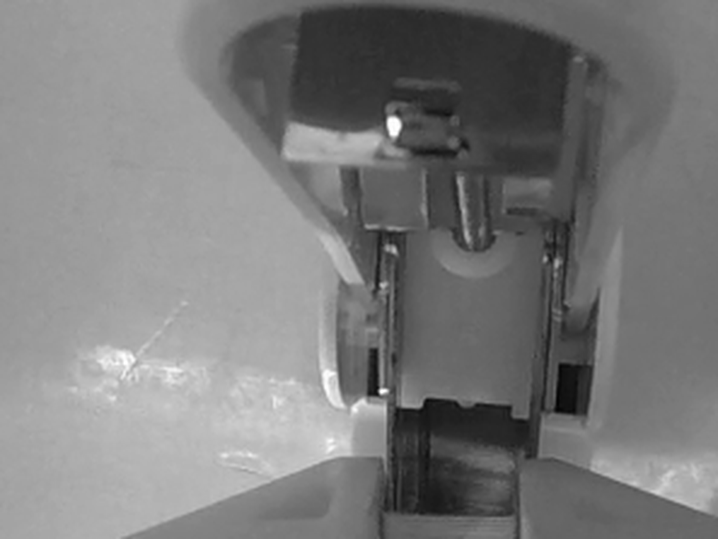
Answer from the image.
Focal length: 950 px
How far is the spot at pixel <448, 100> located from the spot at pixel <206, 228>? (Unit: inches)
As the crow flies, the spot at pixel <448, 100> to the spot at pixel <206, 228> is 2.5 inches.

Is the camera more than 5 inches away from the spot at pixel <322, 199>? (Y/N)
N

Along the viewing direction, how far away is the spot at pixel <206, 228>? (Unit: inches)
The distance from the camera to the spot at pixel <206, 228> is 4.5 inches.

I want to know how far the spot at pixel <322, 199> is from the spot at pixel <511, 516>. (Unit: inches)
Measured in 3D, the distance from the spot at pixel <322, 199> to the spot at pixel <511, 516> is 1.6 inches.

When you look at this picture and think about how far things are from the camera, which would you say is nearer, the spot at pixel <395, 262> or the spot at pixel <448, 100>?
Out of the spot at pixel <395, 262> and the spot at pixel <448, 100>, closest to the camera is the spot at pixel <448, 100>.

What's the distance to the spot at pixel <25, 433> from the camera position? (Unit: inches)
The distance from the camera to the spot at pixel <25, 433> is 5.0 inches.

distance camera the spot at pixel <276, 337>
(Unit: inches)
The spot at pixel <276, 337> has a depth from the camera of 4.6 inches.

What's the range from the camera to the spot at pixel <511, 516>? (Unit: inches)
Seen from the camera, the spot at pixel <511, 516> lies at a depth of 3.6 inches.

